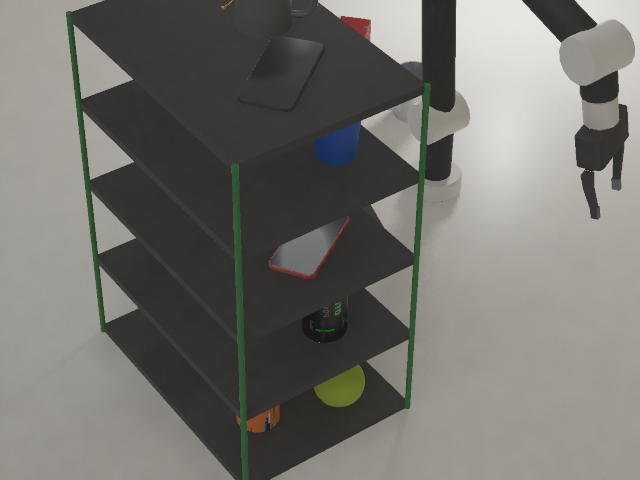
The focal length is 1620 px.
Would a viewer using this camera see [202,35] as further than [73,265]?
No

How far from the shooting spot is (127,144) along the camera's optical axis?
2.240 meters

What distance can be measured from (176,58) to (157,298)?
445mm

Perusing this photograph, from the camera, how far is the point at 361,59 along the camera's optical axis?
214.2 cm

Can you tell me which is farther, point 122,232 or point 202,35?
point 122,232

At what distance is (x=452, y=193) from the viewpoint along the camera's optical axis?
286.6cm

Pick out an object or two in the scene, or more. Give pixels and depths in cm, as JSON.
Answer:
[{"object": "phone", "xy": [308, 250], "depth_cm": 228.5}]

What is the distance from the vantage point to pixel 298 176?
218.8cm

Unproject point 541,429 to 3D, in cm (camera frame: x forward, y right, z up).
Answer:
(245.6, 33.6, -28.8)

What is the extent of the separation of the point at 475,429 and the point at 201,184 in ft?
1.987

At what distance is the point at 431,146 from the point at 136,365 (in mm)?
660

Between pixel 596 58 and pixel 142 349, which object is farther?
pixel 142 349

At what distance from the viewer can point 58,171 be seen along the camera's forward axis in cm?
293.0

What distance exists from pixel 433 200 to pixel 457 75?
1.330ft

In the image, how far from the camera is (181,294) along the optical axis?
8.015ft

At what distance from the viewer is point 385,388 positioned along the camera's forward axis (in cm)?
250.1

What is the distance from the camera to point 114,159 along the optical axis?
9.706ft

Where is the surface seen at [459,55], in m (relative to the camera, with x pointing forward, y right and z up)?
(3.226, 0.278, 0.368)
